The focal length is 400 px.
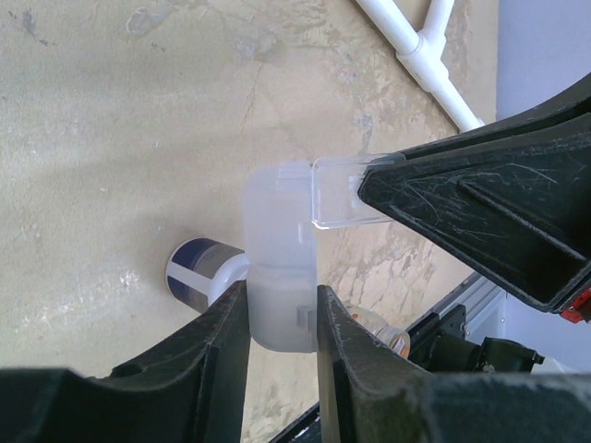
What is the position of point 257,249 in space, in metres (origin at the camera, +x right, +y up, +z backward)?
(-0.012, -0.009, -0.129)

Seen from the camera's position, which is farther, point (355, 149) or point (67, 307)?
point (355, 149)

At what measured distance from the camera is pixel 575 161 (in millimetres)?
131

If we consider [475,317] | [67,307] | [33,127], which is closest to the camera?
[33,127]

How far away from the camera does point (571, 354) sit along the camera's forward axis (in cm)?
72.3

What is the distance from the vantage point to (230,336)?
0.097 metres

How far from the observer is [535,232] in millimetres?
140

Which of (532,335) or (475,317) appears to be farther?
(532,335)

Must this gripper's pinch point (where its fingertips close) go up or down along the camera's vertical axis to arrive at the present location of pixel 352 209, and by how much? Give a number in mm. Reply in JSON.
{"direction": "up", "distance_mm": 30}

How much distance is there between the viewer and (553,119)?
0.472 ft

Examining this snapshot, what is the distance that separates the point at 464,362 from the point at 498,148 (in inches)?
18.64

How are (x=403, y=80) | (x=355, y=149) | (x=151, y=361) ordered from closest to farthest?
(x=151, y=361) < (x=355, y=149) < (x=403, y=80)

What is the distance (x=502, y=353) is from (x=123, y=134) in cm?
48.3

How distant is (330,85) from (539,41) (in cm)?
46.2

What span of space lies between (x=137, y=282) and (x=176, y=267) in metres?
0.029

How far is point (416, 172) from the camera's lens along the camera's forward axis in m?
0.143

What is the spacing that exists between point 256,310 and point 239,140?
206 millimetres

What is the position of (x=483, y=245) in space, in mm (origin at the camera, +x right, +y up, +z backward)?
(70, -9, -147)

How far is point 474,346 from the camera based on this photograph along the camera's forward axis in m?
0.541

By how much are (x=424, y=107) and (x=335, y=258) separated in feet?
0.751

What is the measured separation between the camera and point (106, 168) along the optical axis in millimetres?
251

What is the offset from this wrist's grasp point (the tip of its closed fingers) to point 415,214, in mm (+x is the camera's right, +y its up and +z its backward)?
(49, 28, -1)

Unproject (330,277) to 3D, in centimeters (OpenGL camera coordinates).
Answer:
(3.6, -5.8, -41.5)

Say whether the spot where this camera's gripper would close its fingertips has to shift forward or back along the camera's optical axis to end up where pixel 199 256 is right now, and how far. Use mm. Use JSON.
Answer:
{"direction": "forward", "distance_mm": 121}

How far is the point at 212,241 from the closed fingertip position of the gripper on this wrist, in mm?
152

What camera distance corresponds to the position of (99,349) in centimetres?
26.4

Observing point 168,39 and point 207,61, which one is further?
point 207,61
